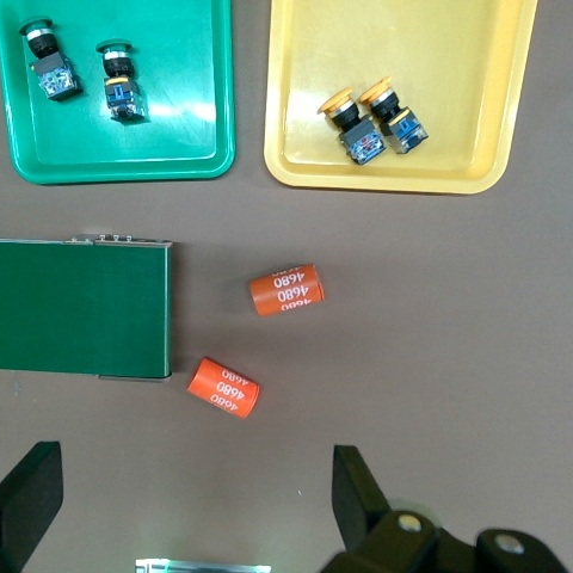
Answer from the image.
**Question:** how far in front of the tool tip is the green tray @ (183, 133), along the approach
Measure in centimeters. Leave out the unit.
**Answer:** 39.1

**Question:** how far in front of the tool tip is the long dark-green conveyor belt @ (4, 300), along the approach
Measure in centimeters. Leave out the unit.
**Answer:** 35.3

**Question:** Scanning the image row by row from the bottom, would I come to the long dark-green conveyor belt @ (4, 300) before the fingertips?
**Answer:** no

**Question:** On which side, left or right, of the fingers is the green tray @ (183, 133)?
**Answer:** left

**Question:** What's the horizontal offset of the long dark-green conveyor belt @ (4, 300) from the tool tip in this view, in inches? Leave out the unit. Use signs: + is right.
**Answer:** -9.4

